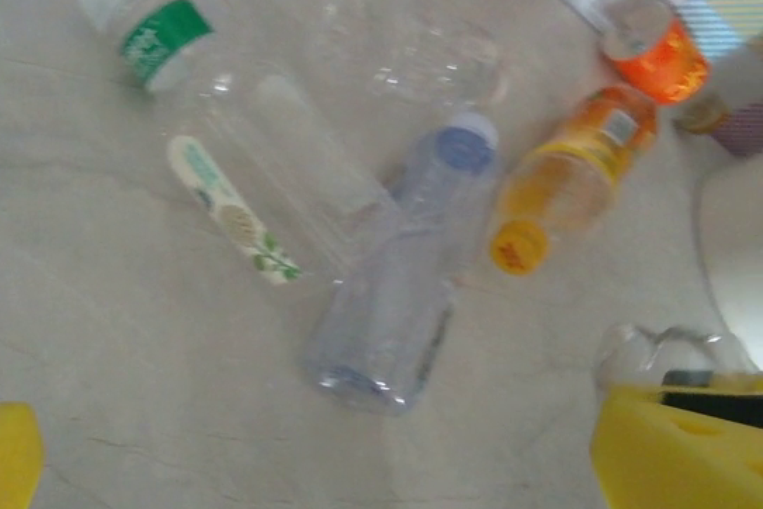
left/right distance from the fingertips to the green-label bottle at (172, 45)
I need it in meters. Return JSON. Use signs: + is left.
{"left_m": 0.057}
How far forward is the green-label bottle, measured from the fingertips along where the gripper points, in meters? Return JSON.
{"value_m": 0.164}
